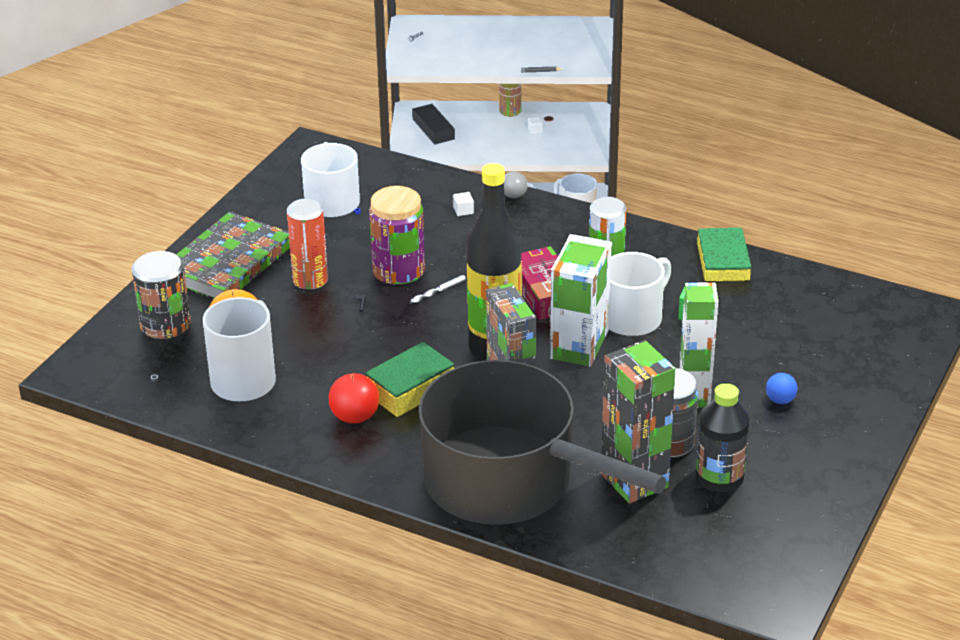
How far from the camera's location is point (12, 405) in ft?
13.718

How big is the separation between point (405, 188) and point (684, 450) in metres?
0.612

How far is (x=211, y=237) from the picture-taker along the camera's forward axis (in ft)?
9.898

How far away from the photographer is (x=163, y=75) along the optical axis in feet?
17.374

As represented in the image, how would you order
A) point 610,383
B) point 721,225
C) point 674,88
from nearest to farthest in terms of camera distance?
point 610,383, point 721,225, point 674,88

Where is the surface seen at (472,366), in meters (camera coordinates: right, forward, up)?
(-0.010, 2.612, -0.062)

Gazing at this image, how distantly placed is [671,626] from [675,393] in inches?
46.33

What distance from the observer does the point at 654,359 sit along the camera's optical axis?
247.4 cm

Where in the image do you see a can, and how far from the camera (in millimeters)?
(307, 244), 2888 millimeters

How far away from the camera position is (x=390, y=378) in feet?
8.878

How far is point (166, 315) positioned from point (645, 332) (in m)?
0.692

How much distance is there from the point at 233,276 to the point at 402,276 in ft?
0.830

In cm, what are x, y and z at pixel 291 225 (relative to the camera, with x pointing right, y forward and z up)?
(-27.7, 287.8, 13.9)

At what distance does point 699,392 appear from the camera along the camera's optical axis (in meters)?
2.694

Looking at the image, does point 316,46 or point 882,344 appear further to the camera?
point 316,46

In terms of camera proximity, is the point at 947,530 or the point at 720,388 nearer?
the point at 720,388

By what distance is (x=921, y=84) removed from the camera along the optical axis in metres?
5.001

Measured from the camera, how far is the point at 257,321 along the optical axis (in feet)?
9.031
